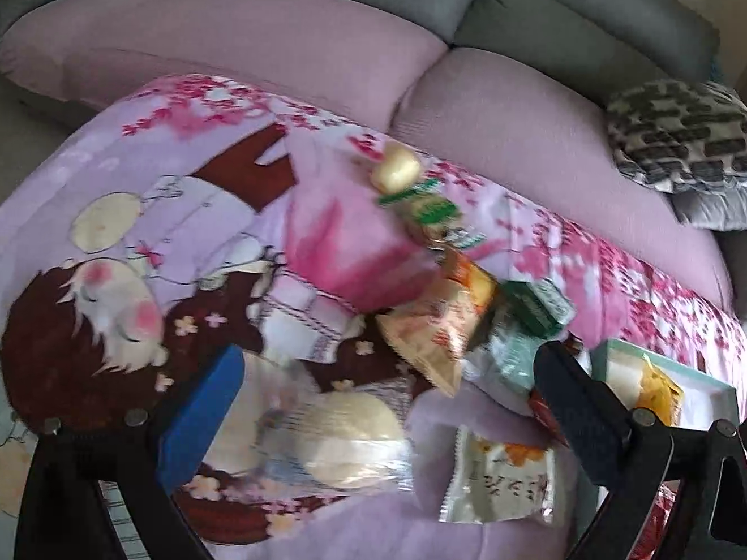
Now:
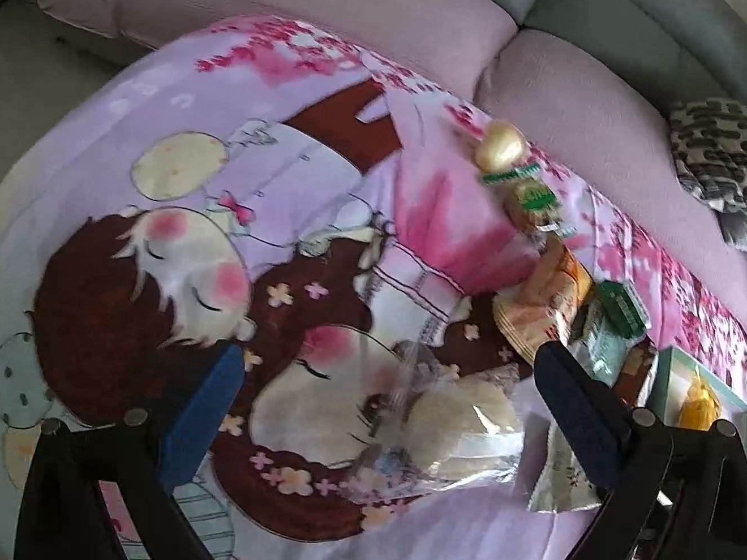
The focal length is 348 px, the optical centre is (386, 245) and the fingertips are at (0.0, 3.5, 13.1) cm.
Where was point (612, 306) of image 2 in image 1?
[520, 307]
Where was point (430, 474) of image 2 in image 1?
[323, 483]
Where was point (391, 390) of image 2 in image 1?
[284, 405]
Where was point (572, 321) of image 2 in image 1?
[470, 327]
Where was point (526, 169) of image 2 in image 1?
[426, 186]
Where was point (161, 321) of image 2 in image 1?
[94, 353]
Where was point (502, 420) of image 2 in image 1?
[375, 428]
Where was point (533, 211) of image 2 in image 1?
[428, 225]
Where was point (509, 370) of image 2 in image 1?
[397, 381]
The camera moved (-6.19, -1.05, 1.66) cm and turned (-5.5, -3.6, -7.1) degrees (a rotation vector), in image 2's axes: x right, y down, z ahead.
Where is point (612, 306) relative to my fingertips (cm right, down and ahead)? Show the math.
Match in image 1: (520, 307)
Lens distortion: too large to triangulate
Estimated depth ≈ 21.6 cm
Right of the camera ≈ 16.8 cm
Down from the camera ≈ 4.5 cm
From the fingertips = (right, down, depth) − fingertips = (16.8, 4.5, 21.6) − (0.0, 3.5, 13.1) = (16.8, 1.0, 8.5) cm
Would closing now pinch that exact spot? no
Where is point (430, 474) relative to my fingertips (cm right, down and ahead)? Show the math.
Match in image 1: (323, 483)
Lens distortion: too large to triangulate
Estimated depth ≈ 13.9 cm
Right of the camera ≈ 2.1 cm
Down from the camera ≈ 11.0 cm
From the fingertips = (right, down, depth) − fingertips = (2.1, 11.0, 13.9) − (0.0, 3.5, 13.1) = (2.1, 7.5, 0.8) cm
Would closing now pinch that exact spot? no
